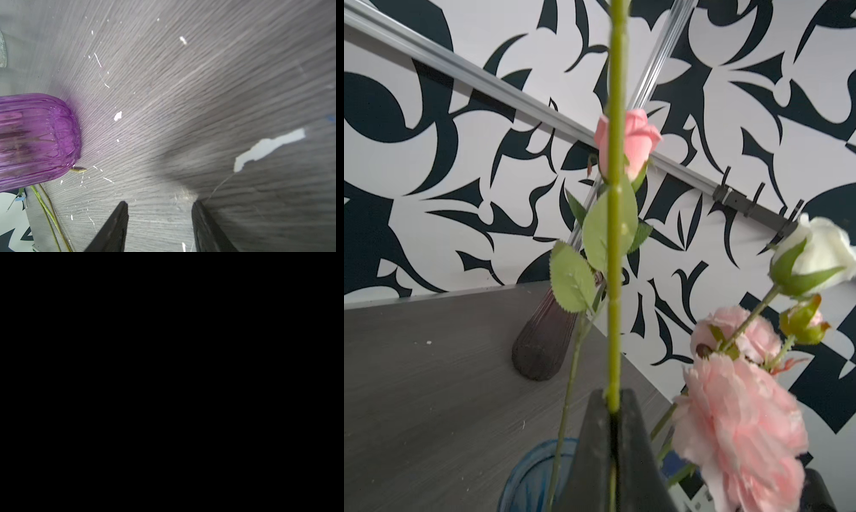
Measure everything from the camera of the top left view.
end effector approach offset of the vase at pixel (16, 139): 2.4 inches
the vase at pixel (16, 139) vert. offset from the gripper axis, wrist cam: 0.5 inches up
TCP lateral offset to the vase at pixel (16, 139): 5.6 inches to the left
